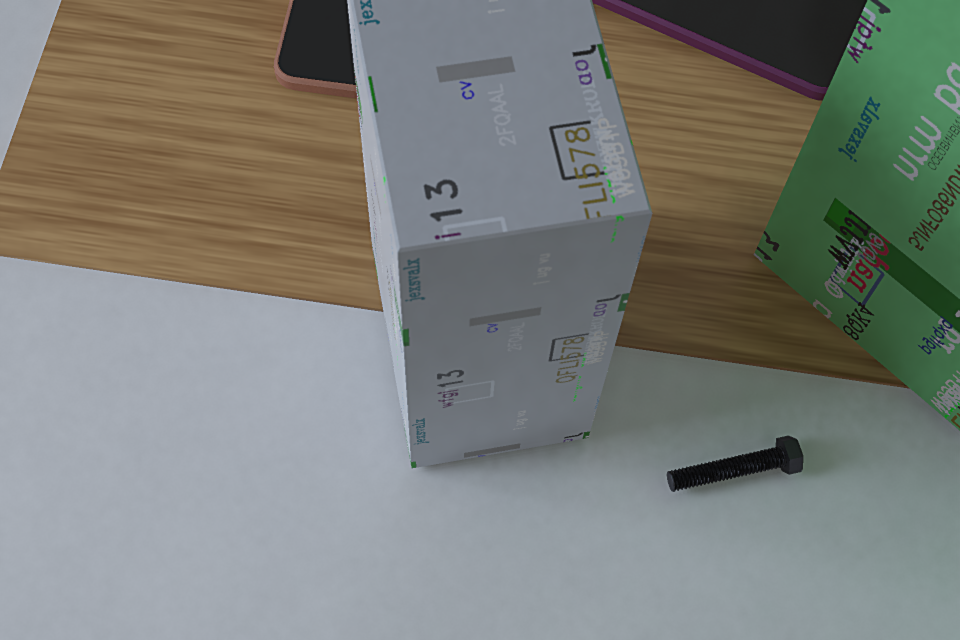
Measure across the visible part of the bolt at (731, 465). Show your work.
Physical size ~ 4.9 cm
Endpoints: (667, 479), (801, 452)
Size in pixels = sqrt((801 - 667)**2 + (479 - 452)**2) = 137 px
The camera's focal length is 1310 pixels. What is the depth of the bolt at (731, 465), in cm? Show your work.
Distance from the camera = focal length * physical size / size in pixels = 1310 * 4.9 / 137 = 46.9 cm
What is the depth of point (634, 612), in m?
0.457
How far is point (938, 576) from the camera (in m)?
0.465
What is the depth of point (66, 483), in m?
0.472
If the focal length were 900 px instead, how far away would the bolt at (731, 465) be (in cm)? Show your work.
Distance from the camera = focal length * physical size / size in pixels = 900 * 4.9 / 137 = 32.2 cm
